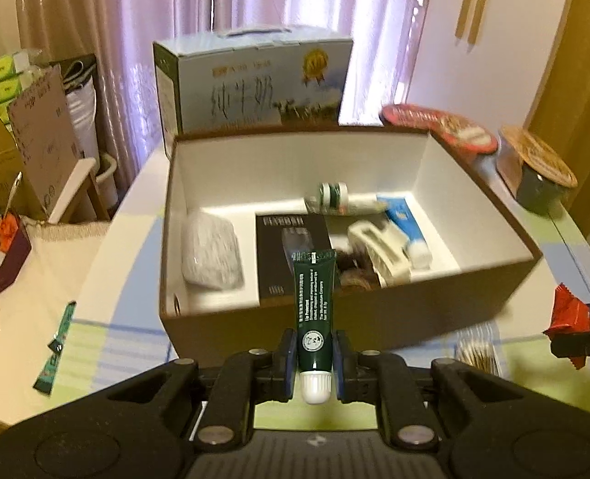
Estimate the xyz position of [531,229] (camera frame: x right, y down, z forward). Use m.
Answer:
(0.396, -0.022, 0.477)

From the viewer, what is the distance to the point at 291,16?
3.763ft

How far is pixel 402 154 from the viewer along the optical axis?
0.451 metres

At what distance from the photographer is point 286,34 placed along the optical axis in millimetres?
428

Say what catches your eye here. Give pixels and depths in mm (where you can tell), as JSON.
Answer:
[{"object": "checked tablecloth", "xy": [94, 352], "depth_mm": 293}, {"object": "dark green tube", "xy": [314, 311], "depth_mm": 136}, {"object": "black booklet", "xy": [294, 246]}, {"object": "brown box", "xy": [277, 329]}, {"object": "green sachet", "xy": [55, 352]}, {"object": "white pouch", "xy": [213, 256], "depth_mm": 348}]

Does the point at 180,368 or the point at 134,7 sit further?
the point at 134,7

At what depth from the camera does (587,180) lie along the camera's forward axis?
0.690 metres

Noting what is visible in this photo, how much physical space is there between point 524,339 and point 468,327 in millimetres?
84

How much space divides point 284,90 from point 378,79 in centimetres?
102.3

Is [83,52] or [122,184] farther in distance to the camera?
[122,184]

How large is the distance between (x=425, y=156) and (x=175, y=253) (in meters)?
0.358

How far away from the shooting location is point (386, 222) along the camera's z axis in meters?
0.449

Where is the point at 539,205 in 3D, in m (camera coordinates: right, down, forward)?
(0.426, -0.065, 0.485)

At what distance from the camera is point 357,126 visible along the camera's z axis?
410 millimetres

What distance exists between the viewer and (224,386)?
0.265 ft

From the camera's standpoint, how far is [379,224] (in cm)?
44.5

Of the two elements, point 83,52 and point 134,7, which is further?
point 83,52

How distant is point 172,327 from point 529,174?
0.560 meters
